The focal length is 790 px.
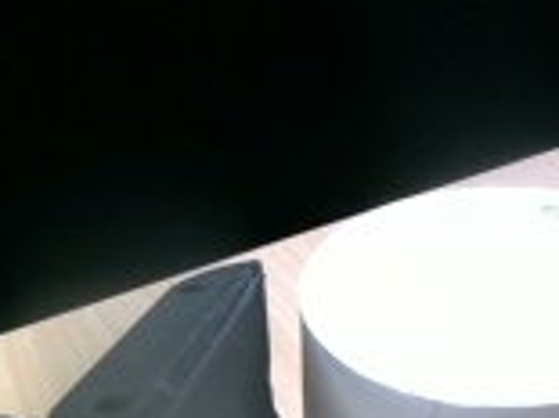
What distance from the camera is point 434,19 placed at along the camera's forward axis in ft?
4.237

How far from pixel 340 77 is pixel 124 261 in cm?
42.4

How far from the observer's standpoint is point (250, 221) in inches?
49.54

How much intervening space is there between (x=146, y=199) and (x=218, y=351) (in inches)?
43.75

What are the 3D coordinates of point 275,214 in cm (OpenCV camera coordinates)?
(0.0, 1.0, 127.3)

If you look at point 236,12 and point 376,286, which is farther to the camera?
point 236,12

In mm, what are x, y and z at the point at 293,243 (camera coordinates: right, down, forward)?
(12, 23, 523)

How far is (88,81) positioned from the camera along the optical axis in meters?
1.107

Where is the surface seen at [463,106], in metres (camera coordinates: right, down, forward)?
(0.326, -0.183, 1.369)

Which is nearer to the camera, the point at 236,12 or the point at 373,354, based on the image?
the point at 373,354

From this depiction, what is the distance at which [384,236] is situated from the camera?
0.115 metres

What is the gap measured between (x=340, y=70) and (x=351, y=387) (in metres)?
1.201

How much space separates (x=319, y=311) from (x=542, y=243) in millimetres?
33

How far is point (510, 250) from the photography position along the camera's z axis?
0.105 metres

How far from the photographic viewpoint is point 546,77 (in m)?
1.429

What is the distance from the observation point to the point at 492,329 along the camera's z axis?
0.073m

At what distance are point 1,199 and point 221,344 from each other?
1075 mm

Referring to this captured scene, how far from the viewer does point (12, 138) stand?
1.091m

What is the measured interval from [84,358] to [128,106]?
729 millimetres

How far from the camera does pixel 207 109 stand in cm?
118.1
